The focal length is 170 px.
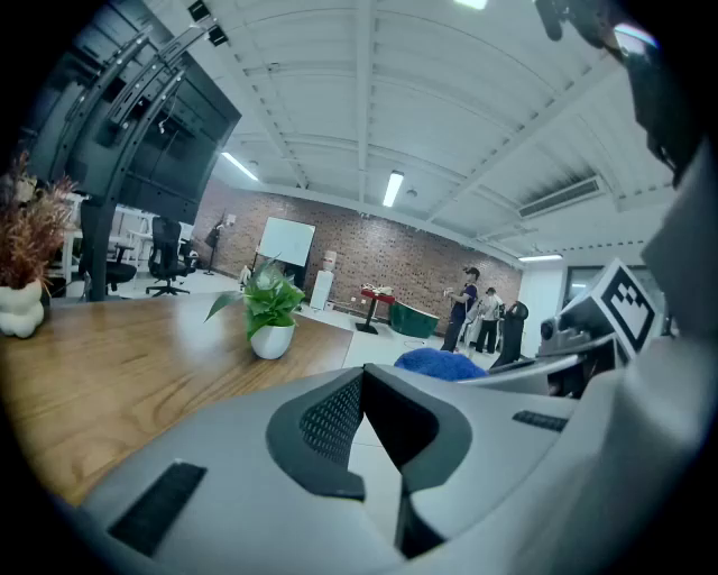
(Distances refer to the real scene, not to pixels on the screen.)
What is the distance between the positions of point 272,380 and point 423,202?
3988 millimetres

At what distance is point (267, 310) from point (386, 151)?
292.0 centimetres

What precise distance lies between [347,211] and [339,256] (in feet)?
3.604

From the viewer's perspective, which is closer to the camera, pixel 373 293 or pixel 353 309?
pixel 373 293

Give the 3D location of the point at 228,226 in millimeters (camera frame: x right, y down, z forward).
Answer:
(-3279, -1484, 3481)

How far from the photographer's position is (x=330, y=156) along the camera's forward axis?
2.570 metres

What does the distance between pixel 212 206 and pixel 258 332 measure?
5.201 meters

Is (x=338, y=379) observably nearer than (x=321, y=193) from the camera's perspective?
Yes

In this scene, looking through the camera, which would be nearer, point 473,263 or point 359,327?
point 359,327

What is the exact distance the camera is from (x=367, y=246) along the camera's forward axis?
385.4 cm

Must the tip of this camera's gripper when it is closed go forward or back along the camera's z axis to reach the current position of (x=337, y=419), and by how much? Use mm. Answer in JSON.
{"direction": "back", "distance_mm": 39}

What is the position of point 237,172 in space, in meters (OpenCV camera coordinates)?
(-2.953, -2.735, 3.104)

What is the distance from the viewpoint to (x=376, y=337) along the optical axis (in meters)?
2.944

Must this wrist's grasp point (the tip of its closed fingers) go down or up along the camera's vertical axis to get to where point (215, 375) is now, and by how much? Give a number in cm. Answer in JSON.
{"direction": "down", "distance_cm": 10.0}

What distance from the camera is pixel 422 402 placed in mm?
61

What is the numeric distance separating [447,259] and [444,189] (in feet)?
6.068

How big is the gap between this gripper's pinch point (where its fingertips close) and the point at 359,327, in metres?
3.110

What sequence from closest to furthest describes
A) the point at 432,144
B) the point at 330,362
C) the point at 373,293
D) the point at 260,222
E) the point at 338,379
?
the point at 338,379
the point at 330,362
the point at 432,144
the point at 373,293
the point at 260,222

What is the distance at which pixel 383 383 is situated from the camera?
0.085m

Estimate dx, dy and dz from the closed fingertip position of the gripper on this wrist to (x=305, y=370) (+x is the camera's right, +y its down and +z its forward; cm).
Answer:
(-12.5, 12.9, 22.5)

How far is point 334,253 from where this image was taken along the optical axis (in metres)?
3.739

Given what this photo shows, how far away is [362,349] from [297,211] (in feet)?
10.987

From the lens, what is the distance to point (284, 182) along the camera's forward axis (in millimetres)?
3576

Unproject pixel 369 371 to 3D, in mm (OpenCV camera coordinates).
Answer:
(6, 52, 97)

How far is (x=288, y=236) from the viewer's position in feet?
10.862

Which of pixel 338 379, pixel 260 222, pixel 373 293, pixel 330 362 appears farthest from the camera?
pixel 260 222

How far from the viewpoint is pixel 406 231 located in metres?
3.925
